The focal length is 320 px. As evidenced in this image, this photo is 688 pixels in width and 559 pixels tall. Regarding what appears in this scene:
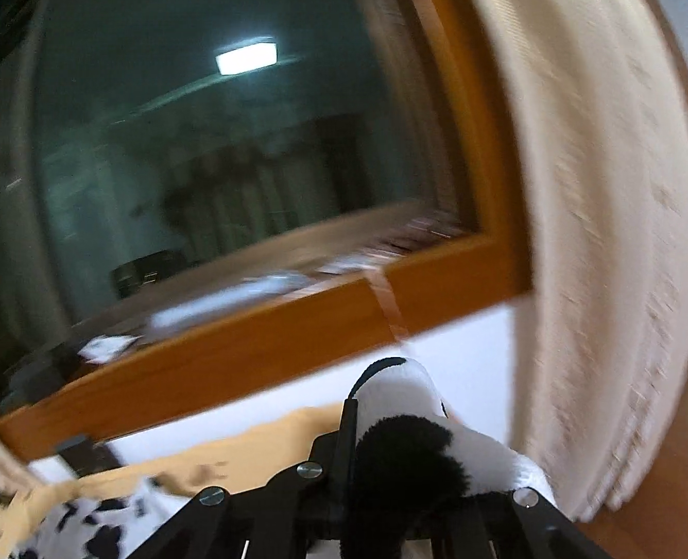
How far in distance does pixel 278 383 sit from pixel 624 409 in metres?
0.592

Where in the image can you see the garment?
(55,555)

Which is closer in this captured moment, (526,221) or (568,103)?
(568,103)

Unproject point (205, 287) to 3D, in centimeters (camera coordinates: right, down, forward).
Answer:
(-18.9, 0.6, 40.4)

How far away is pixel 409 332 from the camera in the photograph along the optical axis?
1.406ft

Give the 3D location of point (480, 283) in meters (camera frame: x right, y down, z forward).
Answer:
(0.200, 0.002, 0.437)

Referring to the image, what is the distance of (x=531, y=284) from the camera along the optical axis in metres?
0.460

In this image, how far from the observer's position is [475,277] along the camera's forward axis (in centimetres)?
43.3

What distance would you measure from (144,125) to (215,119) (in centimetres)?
14.6

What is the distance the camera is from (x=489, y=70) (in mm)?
358

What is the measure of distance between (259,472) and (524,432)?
50.5 centimetres

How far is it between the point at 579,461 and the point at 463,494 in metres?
0.643

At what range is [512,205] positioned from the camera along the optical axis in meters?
0.414

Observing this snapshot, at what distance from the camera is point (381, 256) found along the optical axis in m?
0.401

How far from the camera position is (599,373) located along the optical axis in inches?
14.41

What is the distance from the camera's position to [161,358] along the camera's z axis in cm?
36.5
